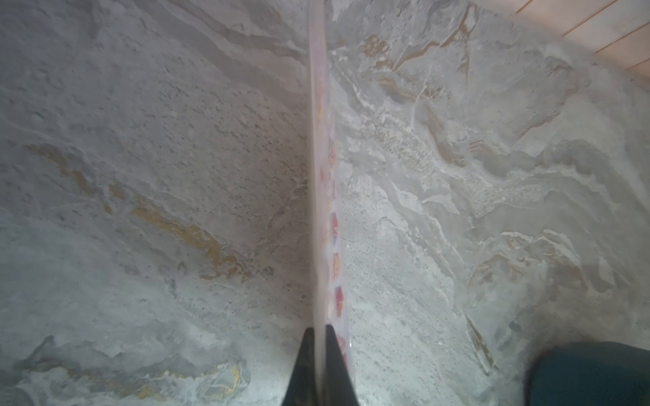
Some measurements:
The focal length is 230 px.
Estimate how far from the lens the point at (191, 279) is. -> 0.128 m.
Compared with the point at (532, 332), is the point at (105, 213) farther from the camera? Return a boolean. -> False
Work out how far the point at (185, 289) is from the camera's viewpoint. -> 0.127 m.
